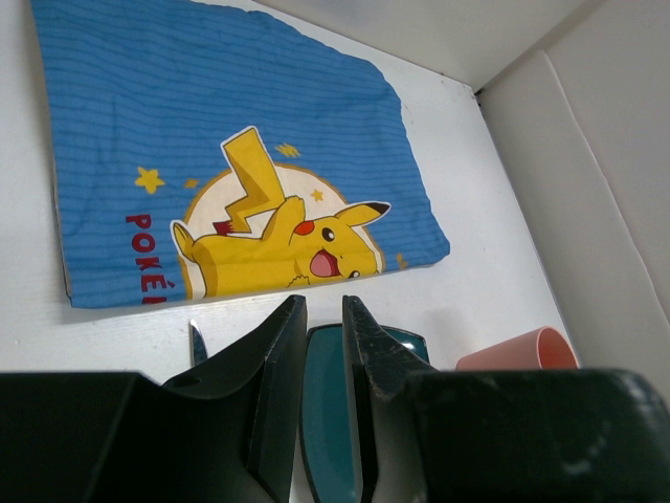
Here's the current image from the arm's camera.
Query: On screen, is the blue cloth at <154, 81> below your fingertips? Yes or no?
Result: No
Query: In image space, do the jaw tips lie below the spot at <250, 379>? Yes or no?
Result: No
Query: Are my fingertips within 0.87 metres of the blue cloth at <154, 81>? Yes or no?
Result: Yes
